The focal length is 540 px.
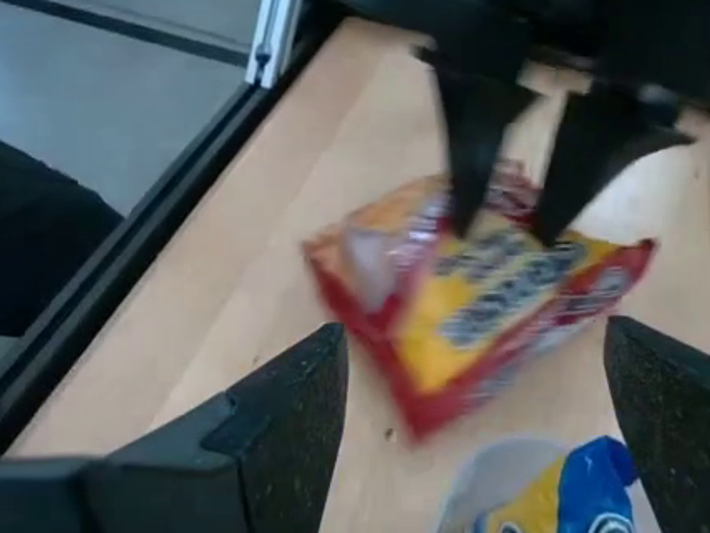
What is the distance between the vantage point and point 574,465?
0.114 meters

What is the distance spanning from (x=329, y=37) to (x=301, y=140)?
113 mm

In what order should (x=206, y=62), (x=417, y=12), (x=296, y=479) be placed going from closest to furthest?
(x=296, y=479)
(x=417, y=12)
(x=206, y=62)

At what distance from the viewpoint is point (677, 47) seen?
0.470 ft

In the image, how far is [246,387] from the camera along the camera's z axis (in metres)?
0.079

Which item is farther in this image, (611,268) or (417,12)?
(611,268)

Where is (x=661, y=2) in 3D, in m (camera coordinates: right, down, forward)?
(0.090, -0.078, 0.146)

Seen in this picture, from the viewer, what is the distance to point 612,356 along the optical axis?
0.096m

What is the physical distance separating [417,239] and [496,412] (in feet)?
0.280

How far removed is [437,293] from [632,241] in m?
0.144

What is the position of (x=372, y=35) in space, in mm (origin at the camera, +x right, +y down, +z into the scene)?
(14, -175, 407)

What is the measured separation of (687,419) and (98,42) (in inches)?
81.01

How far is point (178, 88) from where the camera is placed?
1.655 meters

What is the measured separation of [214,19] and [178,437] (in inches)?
80.94

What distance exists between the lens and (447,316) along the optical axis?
0.704ft

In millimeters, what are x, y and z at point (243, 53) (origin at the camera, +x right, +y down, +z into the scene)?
(-350, -678, 1757)

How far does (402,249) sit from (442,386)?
6.1 centimetres

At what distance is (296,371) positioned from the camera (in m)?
0.084

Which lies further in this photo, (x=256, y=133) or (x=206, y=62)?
(x=206, y=62)

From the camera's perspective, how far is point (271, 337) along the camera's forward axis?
0.261 m

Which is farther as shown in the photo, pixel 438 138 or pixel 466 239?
pixel 438 138

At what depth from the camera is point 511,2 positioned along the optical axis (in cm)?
16.6

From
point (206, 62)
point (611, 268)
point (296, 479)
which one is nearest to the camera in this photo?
point (296, 479)
